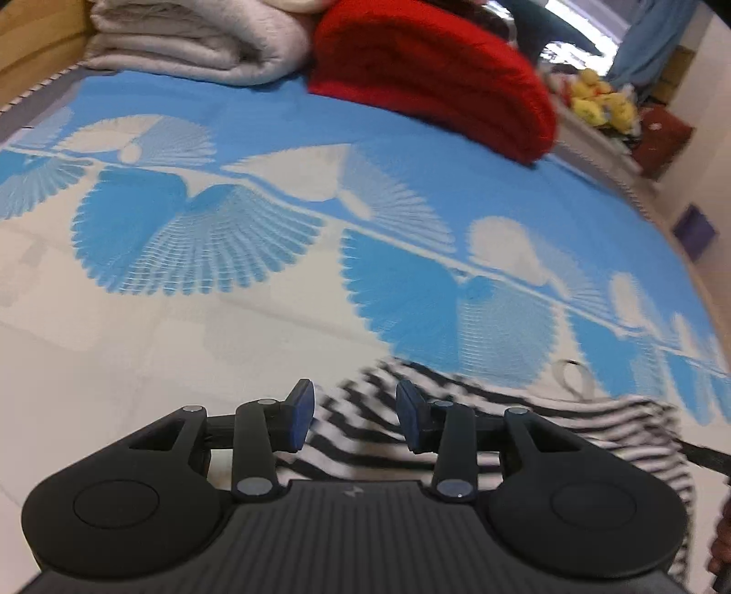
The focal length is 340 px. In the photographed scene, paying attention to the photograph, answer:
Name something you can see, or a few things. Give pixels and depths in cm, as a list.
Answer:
- folded red blanket [433,77]: 53.5 cm
- folded white blanket [193,42]: 45.5 cm

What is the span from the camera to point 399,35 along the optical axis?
0.460m

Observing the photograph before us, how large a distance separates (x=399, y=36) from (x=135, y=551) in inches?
26.88

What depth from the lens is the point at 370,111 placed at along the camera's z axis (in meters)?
0.569

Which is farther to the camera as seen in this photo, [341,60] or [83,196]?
[341,60]

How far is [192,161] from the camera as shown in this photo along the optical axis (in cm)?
33.1

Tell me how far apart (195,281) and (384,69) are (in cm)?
54.8

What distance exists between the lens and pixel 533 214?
0.514 metres

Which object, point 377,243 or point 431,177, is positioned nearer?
point 377,243

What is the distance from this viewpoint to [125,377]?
7.27 inches

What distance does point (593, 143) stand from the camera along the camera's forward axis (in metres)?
1.004

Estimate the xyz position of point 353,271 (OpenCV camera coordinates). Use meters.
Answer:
(-0.003, -0.031, 0.302)

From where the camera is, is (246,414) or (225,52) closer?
(246,414)

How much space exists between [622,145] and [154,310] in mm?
1670

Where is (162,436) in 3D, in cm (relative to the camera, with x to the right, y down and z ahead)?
(-5.3, 3.6, 7.8)

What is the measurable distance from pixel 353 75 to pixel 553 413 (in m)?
0.644

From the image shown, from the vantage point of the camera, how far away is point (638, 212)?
0.918 meters

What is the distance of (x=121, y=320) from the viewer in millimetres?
206
